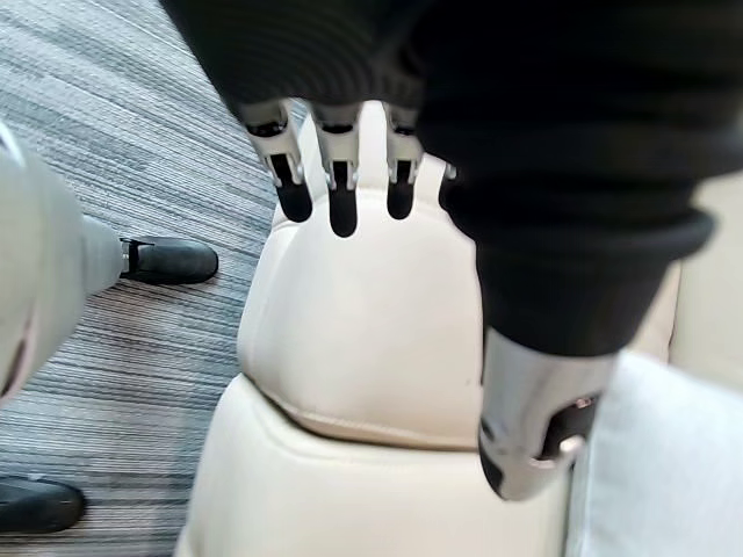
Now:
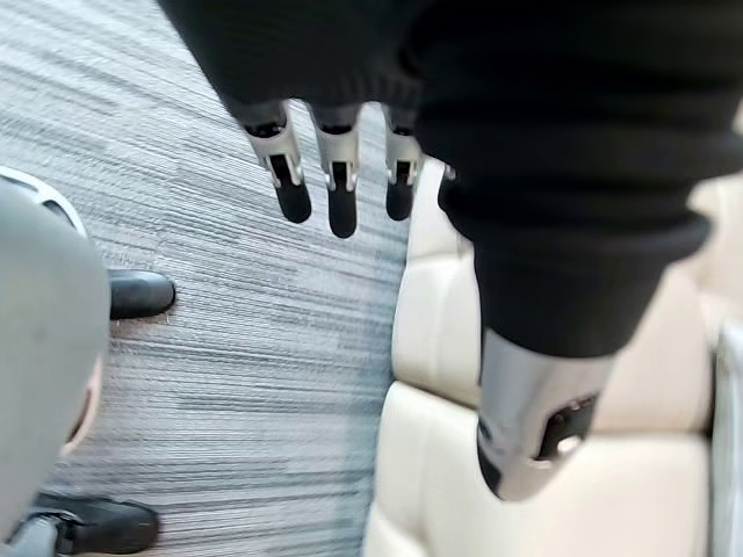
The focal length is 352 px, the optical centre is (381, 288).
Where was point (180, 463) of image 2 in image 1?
out of view
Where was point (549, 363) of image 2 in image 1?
on the gripper
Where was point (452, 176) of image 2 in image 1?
on the gripper
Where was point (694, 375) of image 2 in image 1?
hidden
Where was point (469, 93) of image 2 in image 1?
on the gripper
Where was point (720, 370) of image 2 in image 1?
hidden
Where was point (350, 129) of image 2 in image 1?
on the gripper
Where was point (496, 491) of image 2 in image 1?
on the gripper
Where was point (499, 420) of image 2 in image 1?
on the gripper
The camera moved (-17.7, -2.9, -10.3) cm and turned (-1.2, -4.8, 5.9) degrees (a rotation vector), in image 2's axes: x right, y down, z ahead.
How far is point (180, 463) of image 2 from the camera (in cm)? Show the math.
In image 1: out of view, so can't triangulate
Depth by eye ~ 52.0 cm
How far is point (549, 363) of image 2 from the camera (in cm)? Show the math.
In image 1: it moves with the camera, so can't triangulate
Depth by eye ~ 7.1 cm
